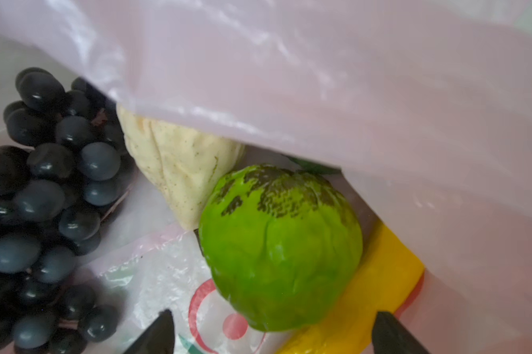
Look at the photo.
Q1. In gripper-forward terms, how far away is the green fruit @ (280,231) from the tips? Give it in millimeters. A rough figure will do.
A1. 15

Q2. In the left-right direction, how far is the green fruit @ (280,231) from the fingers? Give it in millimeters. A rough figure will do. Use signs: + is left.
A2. -3

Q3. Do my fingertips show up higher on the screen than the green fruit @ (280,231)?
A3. no

